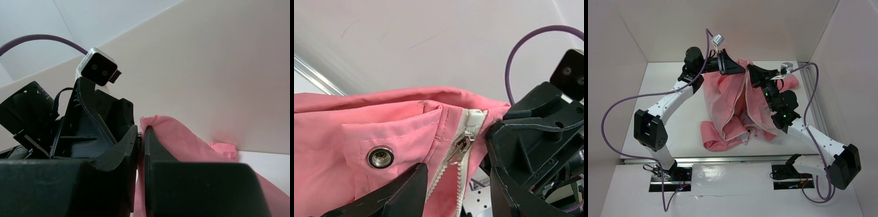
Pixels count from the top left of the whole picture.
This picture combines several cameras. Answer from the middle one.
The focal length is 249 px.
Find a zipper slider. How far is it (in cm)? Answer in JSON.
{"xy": [463, 144], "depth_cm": 15.2}
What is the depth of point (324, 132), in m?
0.119
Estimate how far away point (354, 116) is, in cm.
12.1
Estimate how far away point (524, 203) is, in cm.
8.8
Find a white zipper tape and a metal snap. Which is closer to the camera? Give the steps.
White zipper tape: at (461, 171), depth ≈ 16.2 cm
Metal snap: at (380, 157), depth ≈ 12.3 cm
Comparison: 12.3 < 16.2
Closer: metal snap
